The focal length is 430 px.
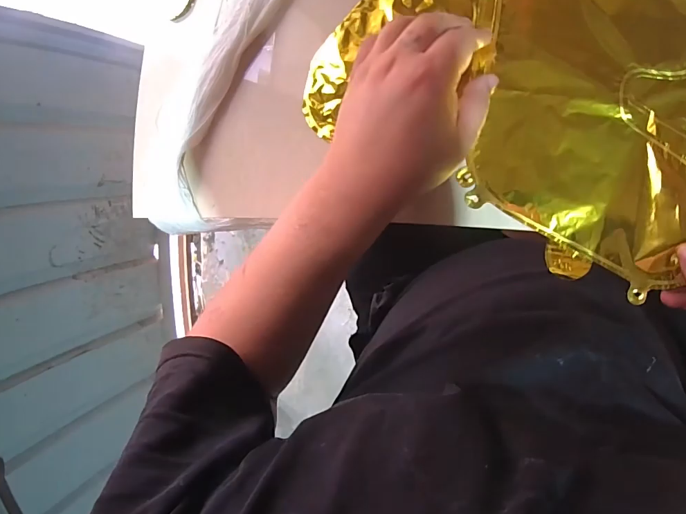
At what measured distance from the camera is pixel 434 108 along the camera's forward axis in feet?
0.832

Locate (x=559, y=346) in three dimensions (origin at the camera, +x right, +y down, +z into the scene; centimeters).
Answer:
(14.9, 6.3, 26.5)

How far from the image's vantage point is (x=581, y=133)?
0.288 m

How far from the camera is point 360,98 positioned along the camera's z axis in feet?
0.904

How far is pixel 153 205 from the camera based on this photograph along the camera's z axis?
0.444m

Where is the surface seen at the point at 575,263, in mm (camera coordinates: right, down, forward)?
(187, 5, 308)

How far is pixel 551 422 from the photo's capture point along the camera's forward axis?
227 millimetres

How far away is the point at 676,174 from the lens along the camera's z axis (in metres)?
0.255

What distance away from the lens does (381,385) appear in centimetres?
32.2

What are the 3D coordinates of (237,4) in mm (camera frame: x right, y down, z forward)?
(-118, -246, 361)

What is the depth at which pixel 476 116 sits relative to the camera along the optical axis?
0.284m

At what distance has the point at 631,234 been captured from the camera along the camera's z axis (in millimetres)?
277
